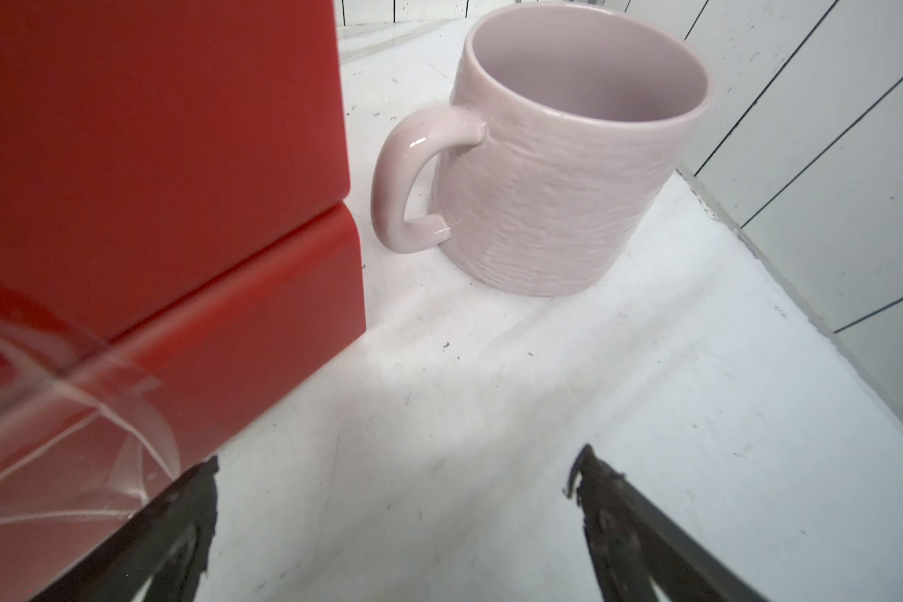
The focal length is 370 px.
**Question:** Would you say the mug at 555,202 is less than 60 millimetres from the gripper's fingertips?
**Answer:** no

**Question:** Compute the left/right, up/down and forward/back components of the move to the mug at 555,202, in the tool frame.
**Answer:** 61 millimetres right, 55 millimetres up, 89 millimetres forward

